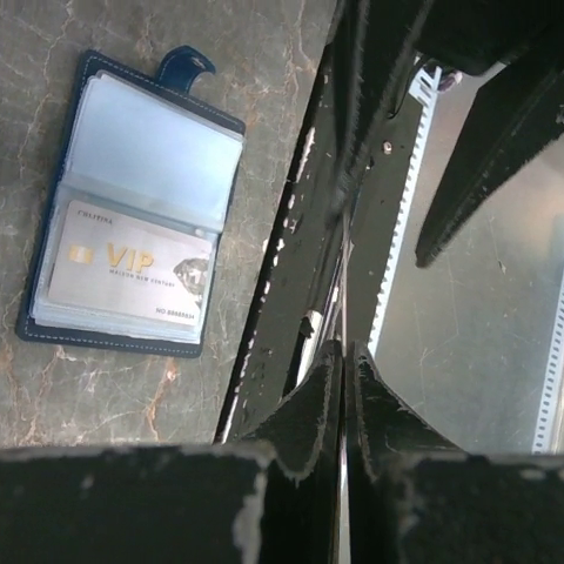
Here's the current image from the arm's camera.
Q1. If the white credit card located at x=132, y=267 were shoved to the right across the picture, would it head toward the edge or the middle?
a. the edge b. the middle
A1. b. the middle

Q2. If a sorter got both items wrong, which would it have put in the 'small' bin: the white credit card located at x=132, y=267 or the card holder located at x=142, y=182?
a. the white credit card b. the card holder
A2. b. the card holder

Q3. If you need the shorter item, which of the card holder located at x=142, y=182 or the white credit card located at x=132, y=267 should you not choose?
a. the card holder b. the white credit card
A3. a. the card holder

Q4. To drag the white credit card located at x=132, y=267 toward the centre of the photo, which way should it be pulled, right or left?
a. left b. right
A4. b. right

